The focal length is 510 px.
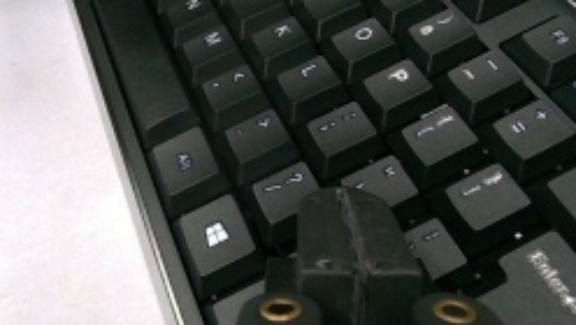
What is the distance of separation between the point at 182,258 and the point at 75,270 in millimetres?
39

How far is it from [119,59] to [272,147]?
6.5 cm

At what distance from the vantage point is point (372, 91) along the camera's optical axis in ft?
0.428

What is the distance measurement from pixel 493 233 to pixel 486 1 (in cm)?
6.9

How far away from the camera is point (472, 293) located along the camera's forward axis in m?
0.101

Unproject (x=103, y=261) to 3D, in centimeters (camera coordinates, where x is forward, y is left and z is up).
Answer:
(13.9, 5.2, -2.8)

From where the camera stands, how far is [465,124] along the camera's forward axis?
0.125 m

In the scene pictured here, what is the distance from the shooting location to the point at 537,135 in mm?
115

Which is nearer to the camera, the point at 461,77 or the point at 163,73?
the point at 461,77

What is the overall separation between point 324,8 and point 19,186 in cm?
11.0

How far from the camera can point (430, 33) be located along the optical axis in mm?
137

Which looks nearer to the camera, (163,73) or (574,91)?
(574,91)

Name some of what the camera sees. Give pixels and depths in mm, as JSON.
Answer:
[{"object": "keys", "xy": [319, 61], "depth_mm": 140}]

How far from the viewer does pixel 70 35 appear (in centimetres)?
19.6

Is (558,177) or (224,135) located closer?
(558,177)

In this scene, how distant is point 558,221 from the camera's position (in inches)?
4.17

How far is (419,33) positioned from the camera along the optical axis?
0.138 meters

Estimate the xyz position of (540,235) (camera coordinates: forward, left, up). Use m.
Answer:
(0.105, -0.053, -0.015)
